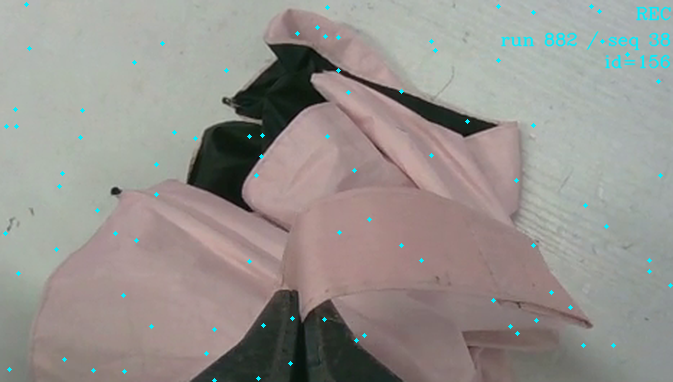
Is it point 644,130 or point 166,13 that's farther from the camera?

point 166,13

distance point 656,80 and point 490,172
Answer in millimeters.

77 millimetres

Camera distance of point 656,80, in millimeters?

263 millimetres

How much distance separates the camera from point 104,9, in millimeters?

360 millimetres

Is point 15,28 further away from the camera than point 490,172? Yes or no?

yes

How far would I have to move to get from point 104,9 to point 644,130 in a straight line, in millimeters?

289 millimetres

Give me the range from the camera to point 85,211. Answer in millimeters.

336 millimetres

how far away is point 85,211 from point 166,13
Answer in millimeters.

117 millimetres

